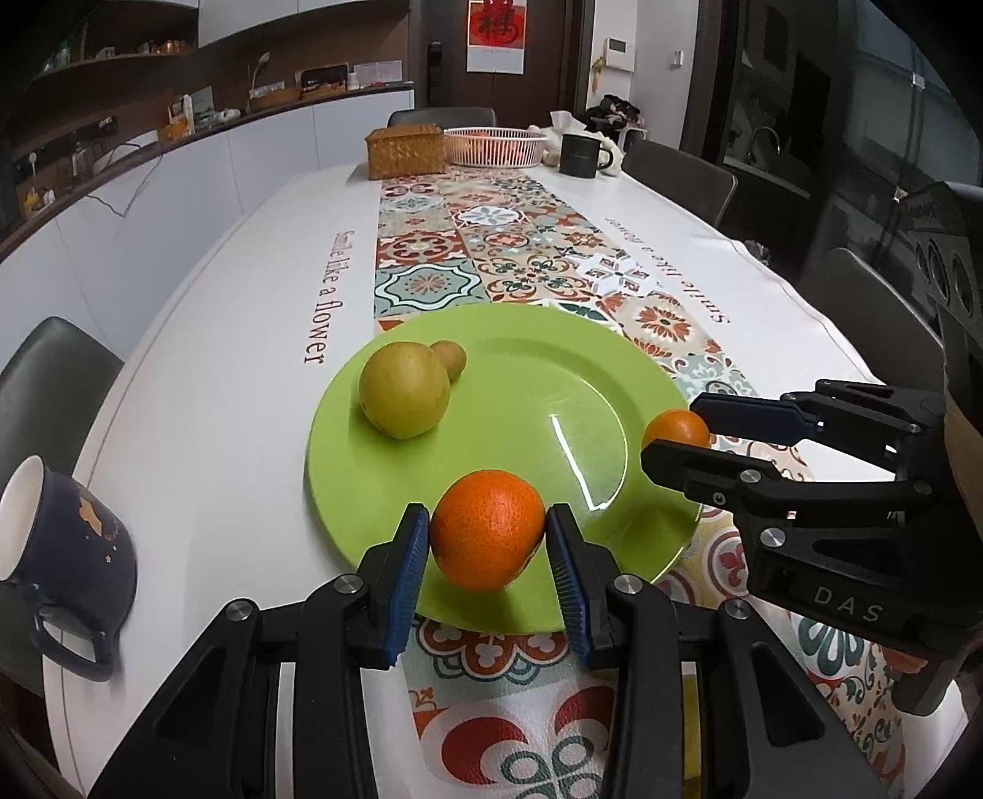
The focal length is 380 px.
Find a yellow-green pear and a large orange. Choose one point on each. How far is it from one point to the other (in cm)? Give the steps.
Yellow-green pear: at (403, 390), depth ≈ 17.6 cm
Large orange: at (485, 535), depth ≈ 10.4 cm
Gap in the image plane ≈ 6.1 cm
Depth gap = 17.6 − 10.4 = 7.2 cm
Straight-line distance = √(gap in the image plane² + depth gap²) = √(6.1² + 7.2²) = 9.4 cm
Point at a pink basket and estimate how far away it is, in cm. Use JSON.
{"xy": [494, 147], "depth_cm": 63.7}
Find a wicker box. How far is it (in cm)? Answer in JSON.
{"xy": [405, 150], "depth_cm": 58.7}
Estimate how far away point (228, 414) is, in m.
0.22
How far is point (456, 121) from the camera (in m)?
0.94
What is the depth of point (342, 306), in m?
0.30
